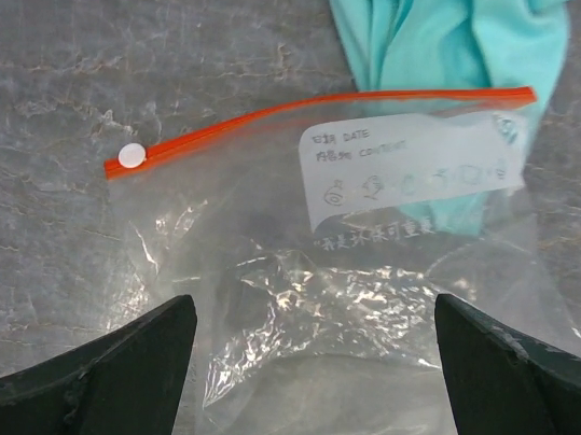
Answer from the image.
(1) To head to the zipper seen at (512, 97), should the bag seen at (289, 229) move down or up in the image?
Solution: up
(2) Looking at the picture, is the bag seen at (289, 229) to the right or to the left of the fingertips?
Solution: left
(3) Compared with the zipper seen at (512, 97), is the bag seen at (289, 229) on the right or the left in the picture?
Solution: left
